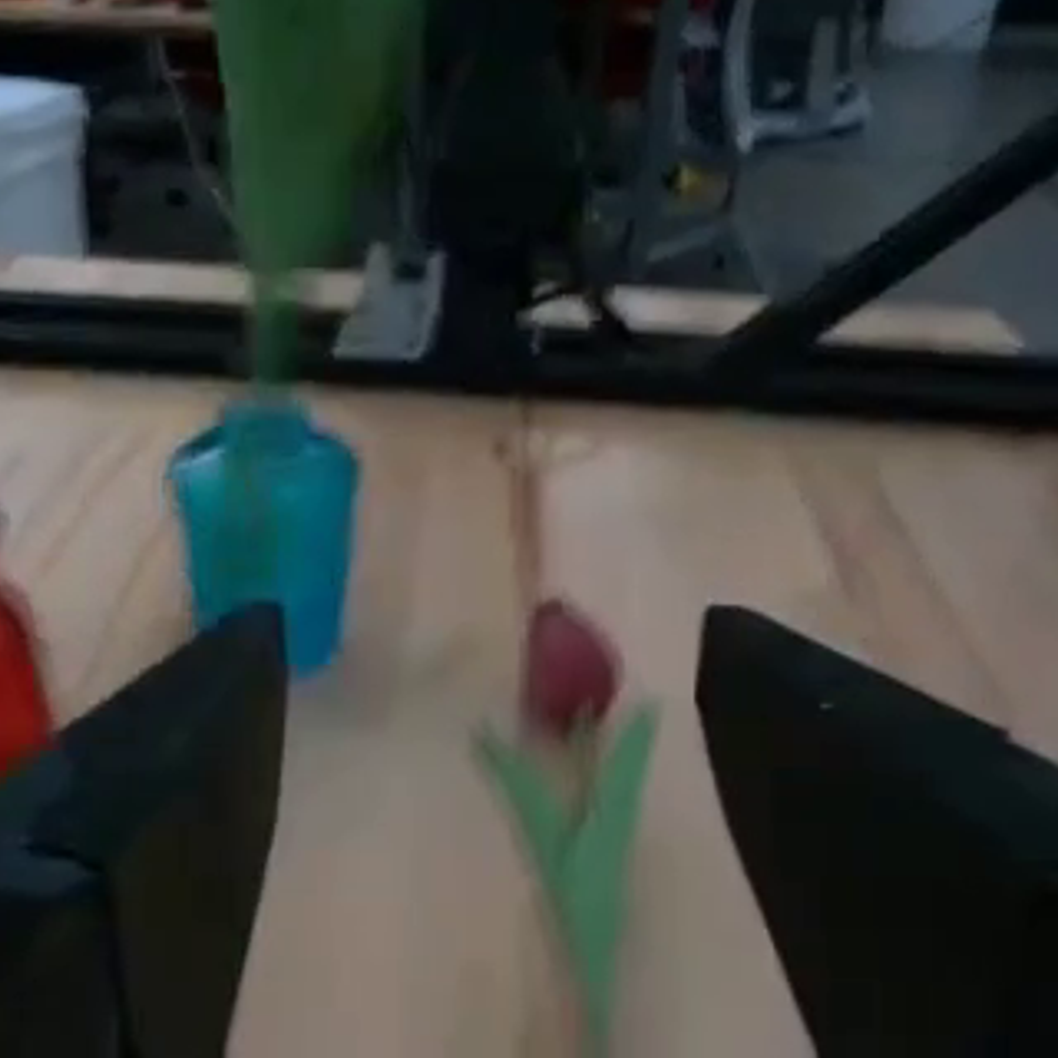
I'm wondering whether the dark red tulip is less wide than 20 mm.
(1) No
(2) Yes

(1) No

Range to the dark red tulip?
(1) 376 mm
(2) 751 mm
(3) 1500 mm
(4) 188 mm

(1) 376 mm

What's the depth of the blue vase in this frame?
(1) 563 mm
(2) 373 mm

(2) 373 mm

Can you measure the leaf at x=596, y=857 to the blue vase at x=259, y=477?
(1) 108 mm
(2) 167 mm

(2) 167 mm

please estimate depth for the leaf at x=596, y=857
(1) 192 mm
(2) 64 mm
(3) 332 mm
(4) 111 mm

(3) 332 mm

